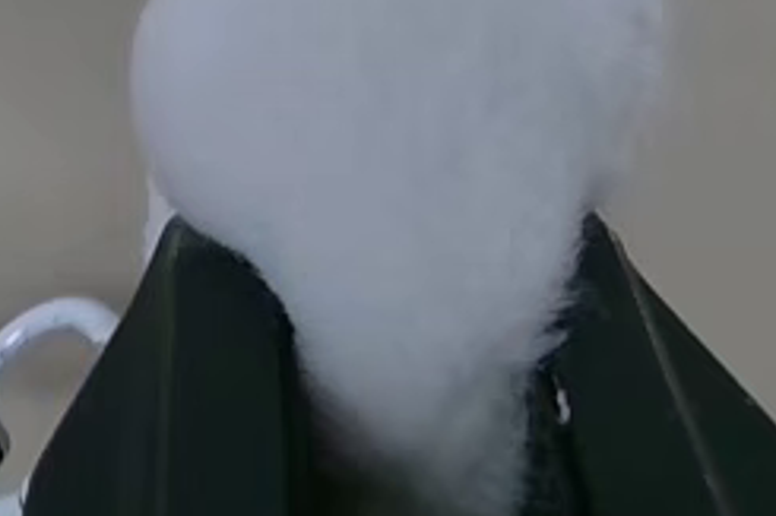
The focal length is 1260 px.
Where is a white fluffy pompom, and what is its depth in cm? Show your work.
Position in the image: (400, 52)
Edges: (153, 198), (549, 324)
Size in the image = √((549 − 153)² + (324 − 198)²) = 416 px
Physical size ≈ 2.5 cm
Depth = focal length × physical size ÷ size in the image = 1260 × 2.5 ÷ 416 = 7.6 cm
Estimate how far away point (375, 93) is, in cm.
7.1
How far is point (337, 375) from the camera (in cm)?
6.8
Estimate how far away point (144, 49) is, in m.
0.084
